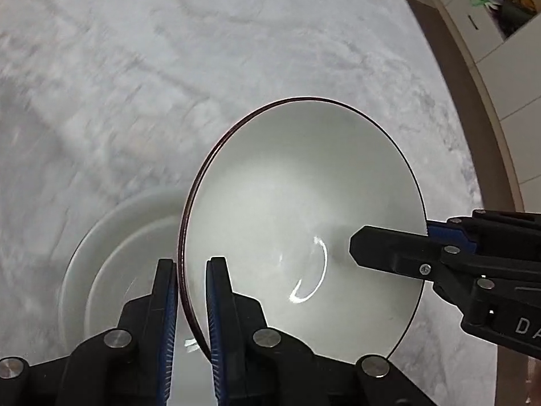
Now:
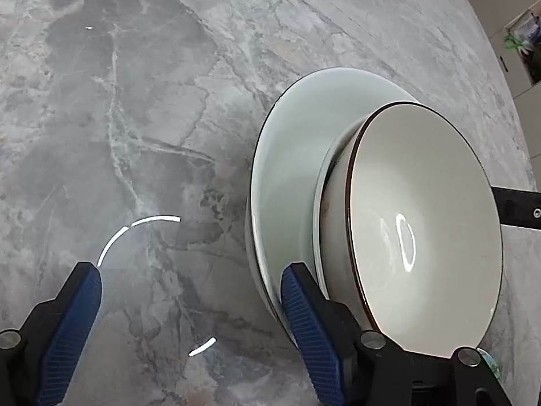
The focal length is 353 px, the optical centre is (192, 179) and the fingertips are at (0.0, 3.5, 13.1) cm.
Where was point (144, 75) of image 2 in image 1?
[19, 202]
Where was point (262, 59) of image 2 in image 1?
[116, 160]
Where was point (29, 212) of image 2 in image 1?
out of view
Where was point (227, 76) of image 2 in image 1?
[83, 187]
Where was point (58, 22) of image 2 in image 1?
out of view
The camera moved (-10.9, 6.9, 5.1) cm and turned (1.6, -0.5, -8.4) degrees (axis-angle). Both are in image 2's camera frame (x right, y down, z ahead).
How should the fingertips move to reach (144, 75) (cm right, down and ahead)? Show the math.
Same point in image 1: (19, 202)
Lens distortion: too large to triangulate
Depth by eye ≈ 21.0 cm
Right of the camera ≈ -3.0 cm
Down from the camera ≈ -6.4 cm
From the fingertips = (right, down, depth) - fingertips = (-3.0, -6.4, 21.0) - (0.0, 3.5, 13.1) = (-3.0, -9.9, 7.9) cm
Between the fingers? no
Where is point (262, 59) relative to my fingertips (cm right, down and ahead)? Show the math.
Same point in image 1: (116, 160)
Lens distortion: small
With the camera's turn undone = (116, 160) rotated by (-1.6, 0.5, 8.4) degrees = (122, 159)
Parallax in x = 122 - 262 = -140 px
Pixels from centre = 122 - 192 = -70 px
Depth = (focal length × move right - pixels from centre × move ahead) / parallax = (353 × (-10.9) - (-70) × 5.1) / (-140) = (-3847.7 - (-357)) / (-140) = -3490.7 / (-140) = 24.9 cm
Right of the camera ≈ 5.2 cm
Down from the camera ≈ -8.9 cm
From the fingertips = (right, down, depth) - fingertips = (5.2, -8.9, 24.9) - (0.0, 3.5, 13.1) = (5.2, -12.4, 11.8) cm
Between the fingers? no
